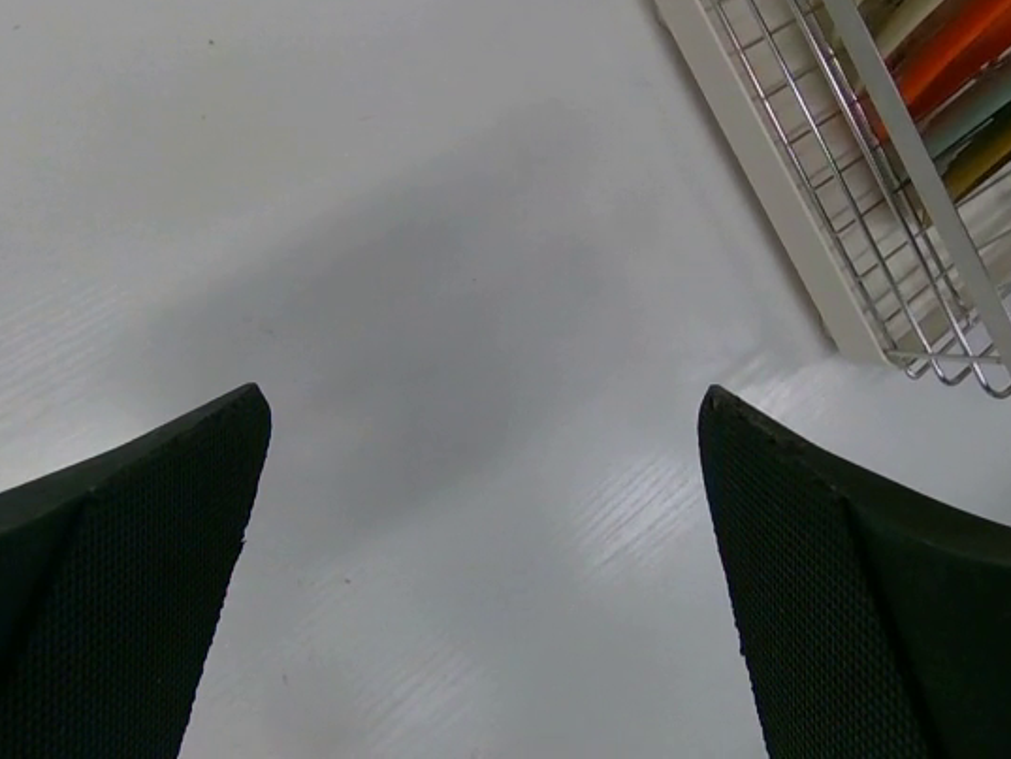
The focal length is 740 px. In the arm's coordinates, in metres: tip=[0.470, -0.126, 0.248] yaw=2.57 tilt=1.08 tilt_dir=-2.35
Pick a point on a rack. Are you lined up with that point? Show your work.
Rack: at (827, 213)
Going straight down, the gripper lands at: (330, 416)
Gap right in the image ≈ 0.296 m
Gap up in the image ≈ 0.129 m
Image right, in the arm's axes = (cos(yaw), sin(yaw)) = (cos(2.57), sin(2.57)) = (-0.841, 0.541)
Image up, in the arm's axes = (-sin(yaw), cos(yaw)) = (-0.541, -0.841)
Move = gap right × image right + gap up × image up = 0.296 × (-0.841, 0.541) + 0.129 × (-0.541, -0.841) = (-0.319, 0.052) m
New position = tip + move = (0.470, -0.126) + (-0.319, 0.052) = (0.151, -0.074) m
Distance to move = √((-0.319)² + 0.052²) = 0.323 m
Lined up (within 0.02 m)? 0.323 ≥ 0.02, so no
